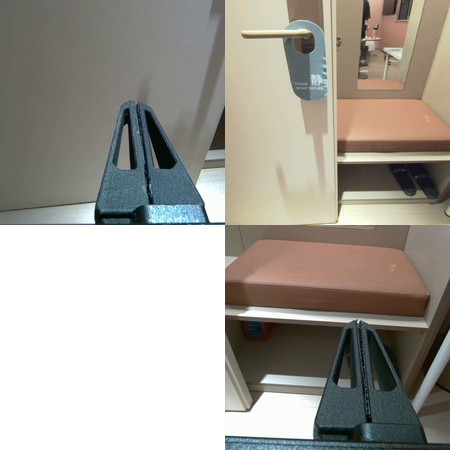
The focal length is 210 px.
1. How far is the door seen at 57,77 away from the spot at 205,122? Reply in plain English.
It comes to 42.7 cm.
2. Tell me the distance between the spot at 193,73 and the spot at 161,66. Reply in plain English.
I'd say 8.5 cm.
3. the depth at the spot at 205,122? Reply in plain English.
59.2 cm, roughly.
